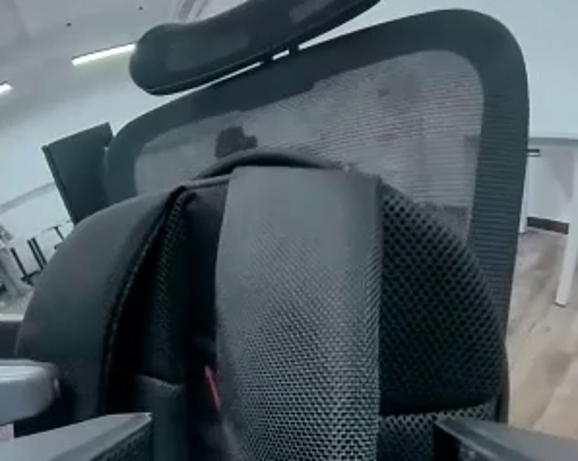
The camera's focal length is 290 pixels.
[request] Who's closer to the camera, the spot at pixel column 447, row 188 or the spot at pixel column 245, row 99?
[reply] the spot at pixel column 447, row 188
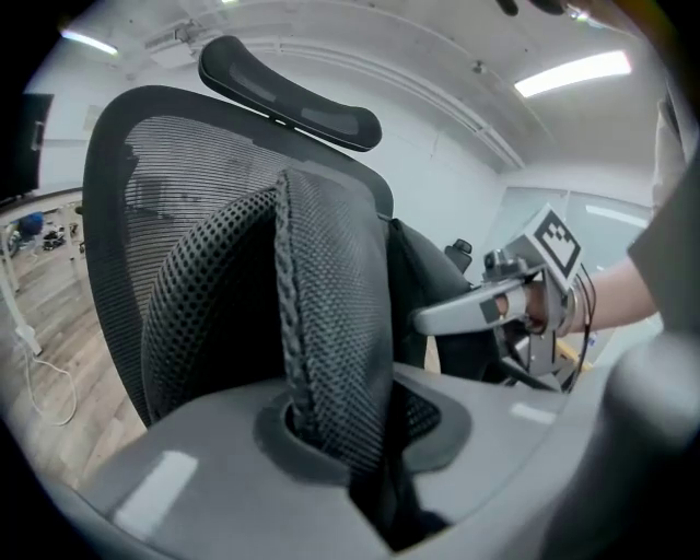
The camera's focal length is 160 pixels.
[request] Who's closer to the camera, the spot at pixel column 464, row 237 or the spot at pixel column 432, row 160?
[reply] the spot at pixel column 432, row 160
